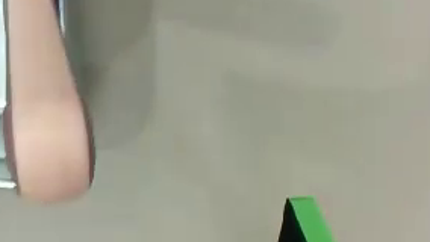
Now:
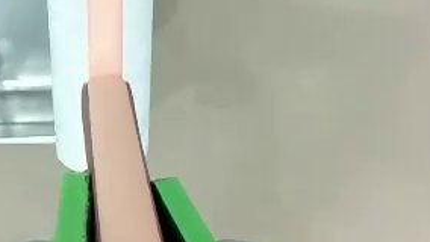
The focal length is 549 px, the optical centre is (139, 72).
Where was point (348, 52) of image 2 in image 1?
[368, 104]
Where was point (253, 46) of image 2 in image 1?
[244, 83]
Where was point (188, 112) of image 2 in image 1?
[154, 157]
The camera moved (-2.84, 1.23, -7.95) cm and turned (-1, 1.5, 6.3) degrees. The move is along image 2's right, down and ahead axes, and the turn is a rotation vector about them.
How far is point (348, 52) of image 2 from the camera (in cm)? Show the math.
Same point in image 1: (368, 104)
Lens distortion: too large to triangulate
Depth: about 34.2 cm
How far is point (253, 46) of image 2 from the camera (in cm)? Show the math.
Same point in image 1: (244, 83)
Lens distortion: small
With the camera's turn undone = (244, 83) rotated by (1, -1.5, -6.3) degrees = (229, 63)
Shift in x = 229 - 253 = -24 px
Pixels from centre = 229 - 139 = 90 px
Depth = (focal length * move right - pixels from centre * move ahead) / shift = (549 * (-2.84) - 90 * (-7.95)) / (-24) = (-1559.16 - (-715.5)) / (-24) = -843.66 / (-24) = 35.2 cm
